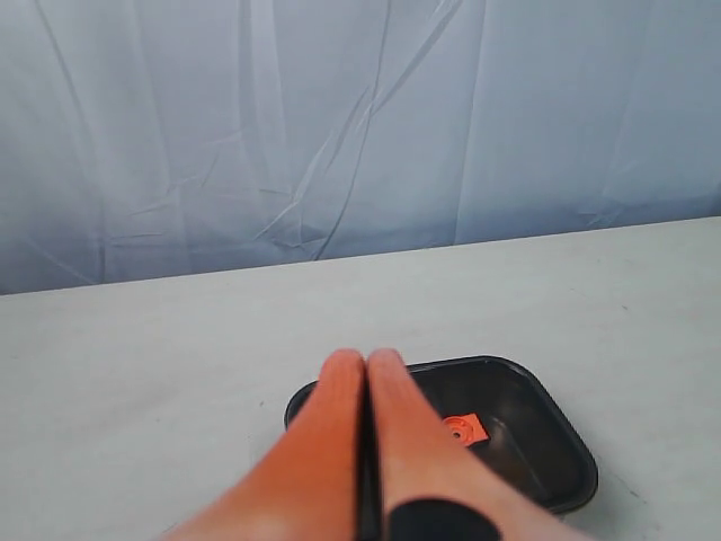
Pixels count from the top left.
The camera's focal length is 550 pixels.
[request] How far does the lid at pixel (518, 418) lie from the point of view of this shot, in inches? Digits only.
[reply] 19.3
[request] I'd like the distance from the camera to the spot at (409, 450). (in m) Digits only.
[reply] 0.078
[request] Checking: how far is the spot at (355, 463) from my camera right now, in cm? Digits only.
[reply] 8.0
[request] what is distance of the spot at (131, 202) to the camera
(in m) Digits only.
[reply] 0.693
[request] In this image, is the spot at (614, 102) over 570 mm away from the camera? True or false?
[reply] true
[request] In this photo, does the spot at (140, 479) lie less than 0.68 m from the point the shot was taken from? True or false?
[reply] true
